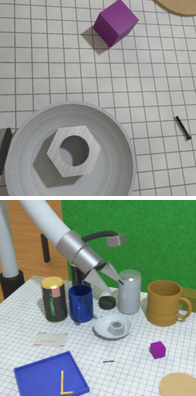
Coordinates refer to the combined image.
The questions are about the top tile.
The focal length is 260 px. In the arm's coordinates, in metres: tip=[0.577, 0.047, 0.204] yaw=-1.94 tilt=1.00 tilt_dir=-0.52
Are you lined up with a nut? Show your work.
Nut: pixel (87, 146)
Spot straight below the gripper: (67, 149)
Offset right in the image ≈ 0.015 m
Offset up in the image ≈ 0.001 m
Image right, in the arm's axes = (cos(yaw), sin(yaw)) = (cos(-1.94), sin(-1.94)) = (-0.361, -0.933)
Image up, in the arm's axes = (-sin(yaw), cos(yaw)) = (0.933, -0.361)
Move = offset right * image right + offset up * image up = 0.015 * (-0.361, -0.933) + 0.001 * (0.933, -0.361) = (-0.004, -0.014) m
Goal = tip + move = (0.577, 0.047) + (-0.004, -0.014) = (0.573, 0.033) m
Length of the move = sqrt((-0.004)^2 + (-0.014)^2) = 0.015 m
Lined up (within 0.02 m)? 0.015 < 0.02, so yes
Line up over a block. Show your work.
Block: pixel (114, 23)
Spot straight below the gripper: (67, 149)
Offset right in the image ≈ 0.041 m
Offset up in the image ≈ 0.115 m
Image right, in the arm's axes = (cos(yaw), sin(yaw)) = (cos(-1.94), sin(-1.94)) = (-0.361, -0.933)
Image up, in the arm's axes = (-sin(yaw), cos(yaw)) = (0.933, -0.361)
Move = offset right * image right + offset up * image up = 0.041 * (-0.361, -0.933) + 0.115 * (0.933, -0.361) = (0.092, -0.080) m
Goal = tip + move = (0.577, 0.047) + (0.092, -0.080) = (0.669, -0.033) m
Length of the move = sqrt(0.092^2 + (-0.080)^2) = 0.122 m
Lined up before the move (within 0.02 m)? 0.122 >= 0.02, so no
